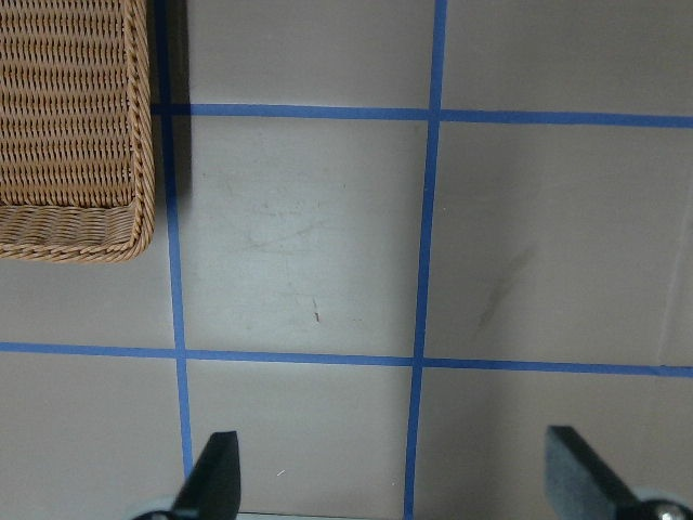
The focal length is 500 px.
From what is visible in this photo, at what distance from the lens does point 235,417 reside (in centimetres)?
52.3

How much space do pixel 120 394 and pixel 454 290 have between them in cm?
35.9

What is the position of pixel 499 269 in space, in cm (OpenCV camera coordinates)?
(14.0, 1.0, 47.4)

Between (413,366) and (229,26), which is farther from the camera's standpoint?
(413,366)

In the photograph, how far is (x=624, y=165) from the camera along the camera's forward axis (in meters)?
0.45

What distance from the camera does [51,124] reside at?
1.454 feet

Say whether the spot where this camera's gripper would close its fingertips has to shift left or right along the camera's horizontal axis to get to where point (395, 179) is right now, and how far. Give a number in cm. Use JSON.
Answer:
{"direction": "right", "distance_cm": 2.9}

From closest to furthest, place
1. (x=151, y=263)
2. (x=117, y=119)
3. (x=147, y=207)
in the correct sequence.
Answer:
(x=147, y=207) < (x=117, y=119) < (x=151, y=263)

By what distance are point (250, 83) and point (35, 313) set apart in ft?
1.03

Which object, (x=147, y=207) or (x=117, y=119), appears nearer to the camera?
(x=147, y=207)

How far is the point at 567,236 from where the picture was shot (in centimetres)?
46.4

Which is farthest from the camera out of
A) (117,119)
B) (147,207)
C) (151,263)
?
(151,263)

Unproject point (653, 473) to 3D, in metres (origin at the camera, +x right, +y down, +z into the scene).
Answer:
(0.319, 0.227, 0.526)

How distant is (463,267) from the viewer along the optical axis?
0.47m

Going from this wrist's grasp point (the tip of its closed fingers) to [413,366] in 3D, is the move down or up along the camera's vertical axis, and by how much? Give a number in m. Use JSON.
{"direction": "down", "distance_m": 0.049}

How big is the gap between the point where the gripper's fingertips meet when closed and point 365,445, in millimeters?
392

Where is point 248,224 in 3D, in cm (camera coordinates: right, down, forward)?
(-9.6, -3.2, 47.0)

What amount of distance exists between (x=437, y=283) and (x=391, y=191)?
9.9cm

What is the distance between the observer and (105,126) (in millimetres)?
442

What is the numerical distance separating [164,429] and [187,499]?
46.6 cm

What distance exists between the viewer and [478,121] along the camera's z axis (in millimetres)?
440

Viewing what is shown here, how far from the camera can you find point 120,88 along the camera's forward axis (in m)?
0.43

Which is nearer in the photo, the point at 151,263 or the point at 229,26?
the point at 229,26

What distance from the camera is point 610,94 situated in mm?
431

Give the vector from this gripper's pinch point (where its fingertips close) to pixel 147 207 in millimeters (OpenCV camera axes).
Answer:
(-177, -100, 246)

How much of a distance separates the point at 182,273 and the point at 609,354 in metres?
0.42

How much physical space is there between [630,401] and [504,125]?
307 mm
